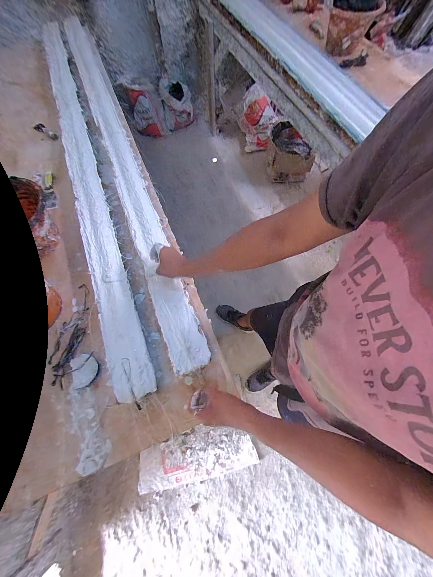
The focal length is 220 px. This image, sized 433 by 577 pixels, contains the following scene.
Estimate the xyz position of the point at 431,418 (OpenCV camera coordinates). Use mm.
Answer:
(176, 106, 180)

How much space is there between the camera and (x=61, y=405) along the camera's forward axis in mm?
566

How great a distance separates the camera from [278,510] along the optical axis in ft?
3.640

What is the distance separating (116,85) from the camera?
70.41 inches

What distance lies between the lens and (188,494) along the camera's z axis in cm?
113.3

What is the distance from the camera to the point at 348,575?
3.330 ft

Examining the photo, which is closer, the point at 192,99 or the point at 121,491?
the point at 121,491

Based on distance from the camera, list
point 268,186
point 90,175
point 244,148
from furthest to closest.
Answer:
point 244,148
point 268,186
point 90,175

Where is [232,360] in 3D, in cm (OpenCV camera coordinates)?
(9.5, 41.9, 128.2)

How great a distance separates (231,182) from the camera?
5.952 feet

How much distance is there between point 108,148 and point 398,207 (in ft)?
3.348

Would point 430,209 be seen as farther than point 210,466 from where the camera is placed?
No

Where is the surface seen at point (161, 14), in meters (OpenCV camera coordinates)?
(-0.389, -1.925, 1.552)

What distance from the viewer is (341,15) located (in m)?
1.012

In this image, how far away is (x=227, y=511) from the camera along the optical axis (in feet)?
3.628

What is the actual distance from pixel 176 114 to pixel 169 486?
2.847 metres

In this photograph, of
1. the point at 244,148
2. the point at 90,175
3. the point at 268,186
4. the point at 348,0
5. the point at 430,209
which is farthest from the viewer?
the point at 244,148

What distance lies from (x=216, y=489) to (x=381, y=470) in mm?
1172

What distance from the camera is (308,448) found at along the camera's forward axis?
36.1 centimetres

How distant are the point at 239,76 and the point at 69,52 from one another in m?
1.205

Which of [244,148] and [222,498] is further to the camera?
[244,148]

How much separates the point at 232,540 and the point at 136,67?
3118mm

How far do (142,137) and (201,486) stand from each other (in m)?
2.585
